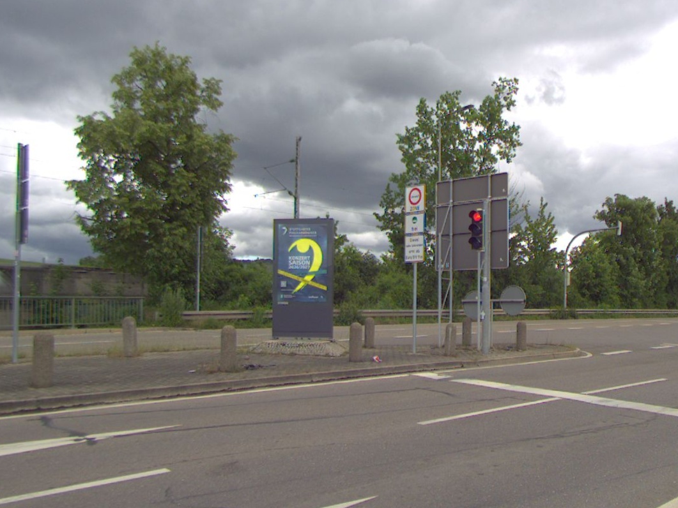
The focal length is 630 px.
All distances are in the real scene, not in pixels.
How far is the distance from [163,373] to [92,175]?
16.4 m

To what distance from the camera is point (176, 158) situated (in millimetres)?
28183

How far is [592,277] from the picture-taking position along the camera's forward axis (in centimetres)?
4886

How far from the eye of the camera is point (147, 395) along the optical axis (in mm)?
8578

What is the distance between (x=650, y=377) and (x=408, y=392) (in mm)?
4758

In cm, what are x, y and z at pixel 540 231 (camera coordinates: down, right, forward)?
(-159, 1457, 4421)

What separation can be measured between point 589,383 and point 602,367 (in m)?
2.63

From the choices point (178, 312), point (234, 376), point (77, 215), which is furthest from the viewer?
point (77, 215)

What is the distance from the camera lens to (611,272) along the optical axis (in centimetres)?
5065

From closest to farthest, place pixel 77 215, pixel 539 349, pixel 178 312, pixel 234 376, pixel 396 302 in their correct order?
pixel 234 376
pixel 539 349
pixel 178 312
pixel 77 215
pixel 396 302

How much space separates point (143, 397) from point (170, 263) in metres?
16.7

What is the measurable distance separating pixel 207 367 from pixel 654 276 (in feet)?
186

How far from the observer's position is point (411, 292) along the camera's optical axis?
108ft

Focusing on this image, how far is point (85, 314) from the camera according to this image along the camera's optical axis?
72.0 ft

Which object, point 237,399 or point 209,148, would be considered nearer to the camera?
point 237,399

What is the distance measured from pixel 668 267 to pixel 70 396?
6197 centimetres

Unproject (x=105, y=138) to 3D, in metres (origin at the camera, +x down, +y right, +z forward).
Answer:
(-3.85, -8.09, 23.55)

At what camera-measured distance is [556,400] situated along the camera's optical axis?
27.3ft

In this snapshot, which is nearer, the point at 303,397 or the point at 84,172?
the point at 303,397

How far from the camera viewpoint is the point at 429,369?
37.3 feet

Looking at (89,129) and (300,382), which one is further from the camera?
(89,129)

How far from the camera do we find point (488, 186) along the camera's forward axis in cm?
1592

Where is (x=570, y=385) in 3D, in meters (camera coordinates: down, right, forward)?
(2.00, 3.65, 9.50)
